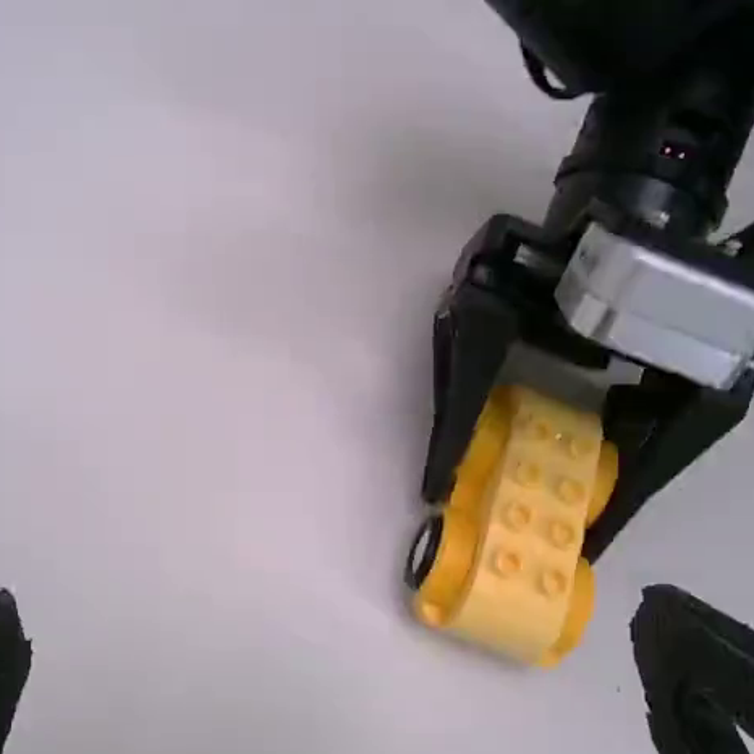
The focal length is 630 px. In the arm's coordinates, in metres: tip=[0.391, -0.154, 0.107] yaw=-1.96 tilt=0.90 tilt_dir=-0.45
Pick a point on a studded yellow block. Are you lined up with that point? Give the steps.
Studded yellow block: pixel (504, 583)
Where the gripper would land if lowered straight down: (306, 662)
Offset right in the picture ≈ 0.062 m
Offset up in the picture ≈ 0.022 m
Picture right, in the arm's axes = (cos(yaw), sin(yaw)) = (cos(-1.96), sin(-1.96)) = (-0.379, -0.925)
Picture up, in the arm's axes = (-sin(yaw), cos(yaw)) = (0.925, -0.379)
Move = offset right × picture right + offset up × picture up = 0.062 × (-0.379, -0.925) + 0.022 × (0.925, -0.379) = (-0.003, -0.066) m
New position = tip + move = (0.391, -0.154) + (-0.003, -0.066) = (0.388, -0.220) m
Length of the move = √((-0.003)² + (-0.066)²) = 0.066 m
Lined up (within 0.02 m)? 0.066 ≥ 0.02, so no
